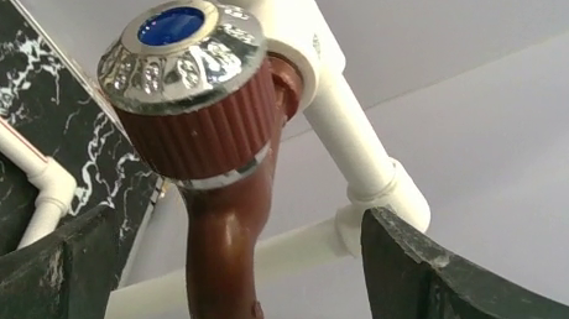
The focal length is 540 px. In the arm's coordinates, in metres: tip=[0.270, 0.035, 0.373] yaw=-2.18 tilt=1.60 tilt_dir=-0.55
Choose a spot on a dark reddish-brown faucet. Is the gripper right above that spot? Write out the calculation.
Dark reddish-brown faucet: pixel (201, 90)
Spot straight below the gripper: (237, 214)
Error right in the picture ≈ -0.046 m
Error up in the picture ≈ -0.008 m (as if seen from straight overhead; perspective puts the point's pixel above the landing spot)
Picture right, in the arm's axes = (cos(yaw), sin(yaw)) = (cos(-2.18), sin(-2.18)) = (-0.572, -0.820)
Picture up, in the arm's axes = (-sin(yaw), cos(yaw)) = (0.820, -0.572)
Move = error right · picture right + error up · picture up = -0.046 · (-0.572, -0.820) + (-0.008) · (0.820, -0.572) = (0.020, 0.042) m
Goal = tip + move = (0.270, 0.035) + (0.020, 0.042) = (0.290, 0.077) m
Length of the move = √(0.020² + 0.042²) = 0.047 m
Lined up (within 0.02 m)? 0.047 ≥ 0.02, so no
